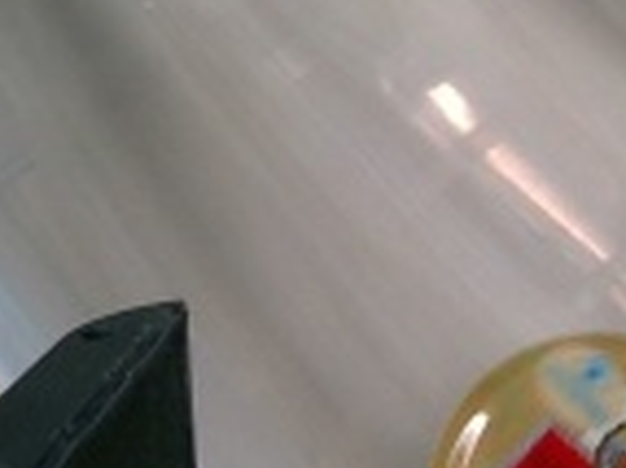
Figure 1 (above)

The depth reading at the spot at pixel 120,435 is 3.1 inches.
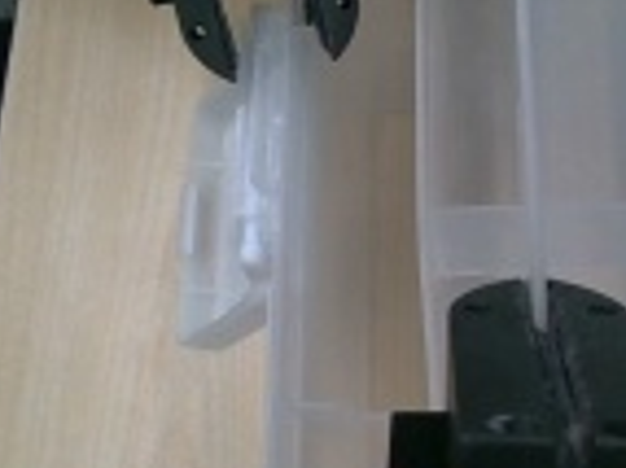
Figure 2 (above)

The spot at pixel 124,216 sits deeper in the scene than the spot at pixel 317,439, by 1.6 inches.
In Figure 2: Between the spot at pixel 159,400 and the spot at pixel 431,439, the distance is 8.4 inches.
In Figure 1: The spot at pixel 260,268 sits 9.8 inches from the camera.
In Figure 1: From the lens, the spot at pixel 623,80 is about 10.0 inches away.
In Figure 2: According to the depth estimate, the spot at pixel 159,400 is 11.5 inches from the camera.
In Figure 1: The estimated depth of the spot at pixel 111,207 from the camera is 10.5 inches.
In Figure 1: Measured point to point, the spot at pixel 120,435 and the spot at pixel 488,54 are 8.2 inches apart.
